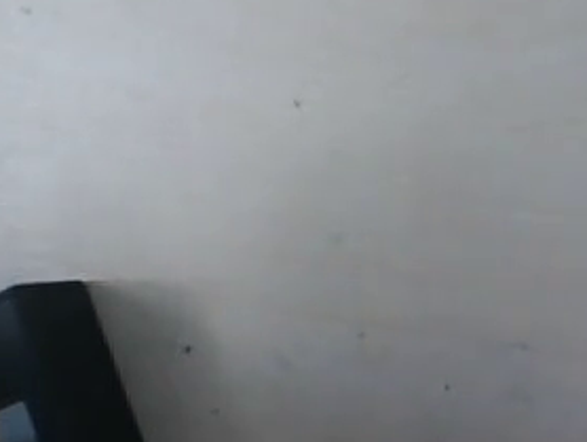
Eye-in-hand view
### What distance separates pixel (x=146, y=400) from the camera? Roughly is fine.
0.21 metres.

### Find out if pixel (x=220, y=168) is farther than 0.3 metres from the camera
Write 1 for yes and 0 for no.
0

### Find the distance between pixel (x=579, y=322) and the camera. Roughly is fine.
0.18 metres.

